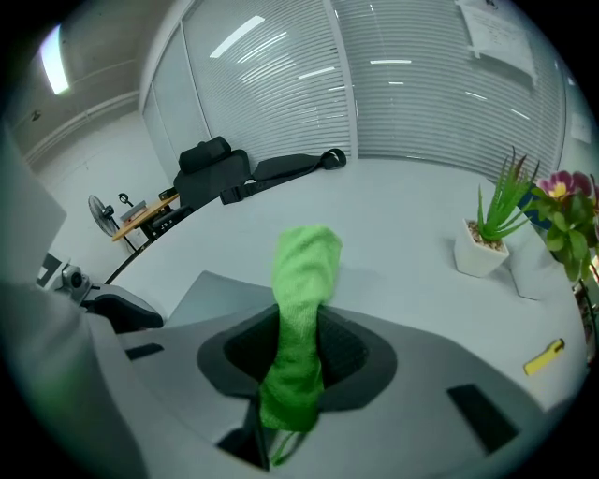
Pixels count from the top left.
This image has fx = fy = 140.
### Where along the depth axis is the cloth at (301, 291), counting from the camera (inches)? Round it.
4 in

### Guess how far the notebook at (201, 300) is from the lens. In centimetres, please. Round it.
13 cm

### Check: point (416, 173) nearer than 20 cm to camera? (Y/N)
N

